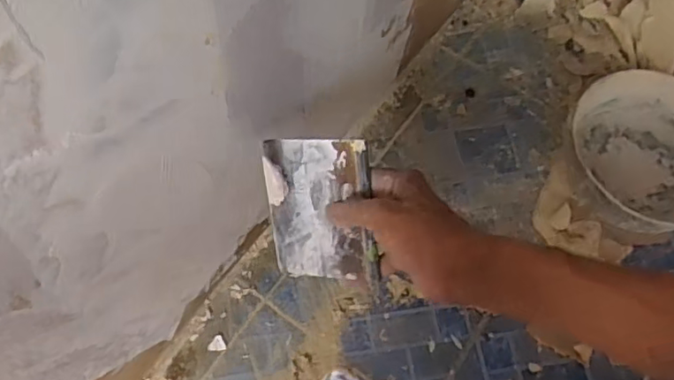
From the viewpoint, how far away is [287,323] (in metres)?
0.615

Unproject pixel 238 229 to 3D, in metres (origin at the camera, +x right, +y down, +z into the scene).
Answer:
(-0.101, 0.040, 0.595)

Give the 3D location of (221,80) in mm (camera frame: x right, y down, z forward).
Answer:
(-79, -74, 389)

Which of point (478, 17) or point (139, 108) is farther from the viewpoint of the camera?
point (478, 17)

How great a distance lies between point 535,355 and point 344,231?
0.281 metres

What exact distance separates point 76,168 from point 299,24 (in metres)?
0.203

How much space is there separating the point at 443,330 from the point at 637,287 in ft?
1.063

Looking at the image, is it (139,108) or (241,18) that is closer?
(139,108)

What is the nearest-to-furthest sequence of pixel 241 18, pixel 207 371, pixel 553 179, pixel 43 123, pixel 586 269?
pixel 43 123 → pixel 586 269 → pixel 241 18 → pixel 207 371 → pixel 553 179

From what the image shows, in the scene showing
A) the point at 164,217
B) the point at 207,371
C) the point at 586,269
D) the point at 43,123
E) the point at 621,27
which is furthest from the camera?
the point at 621,27

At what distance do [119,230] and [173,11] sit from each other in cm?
15.8

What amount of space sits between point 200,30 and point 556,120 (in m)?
0.523

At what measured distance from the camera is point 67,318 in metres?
0.399

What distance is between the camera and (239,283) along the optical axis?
24.97 inches

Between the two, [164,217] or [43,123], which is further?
[164,217]

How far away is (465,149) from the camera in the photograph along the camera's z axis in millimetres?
703

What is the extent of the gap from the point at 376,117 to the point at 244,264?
244 millimetres

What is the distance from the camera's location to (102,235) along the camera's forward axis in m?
0.373

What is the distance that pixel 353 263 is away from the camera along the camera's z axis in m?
0.467

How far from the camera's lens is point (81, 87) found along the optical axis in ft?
0.921

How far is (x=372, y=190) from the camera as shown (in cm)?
43.4

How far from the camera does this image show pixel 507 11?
0.791m

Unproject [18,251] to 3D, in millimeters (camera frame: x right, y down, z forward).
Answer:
(-171, 33, 311)
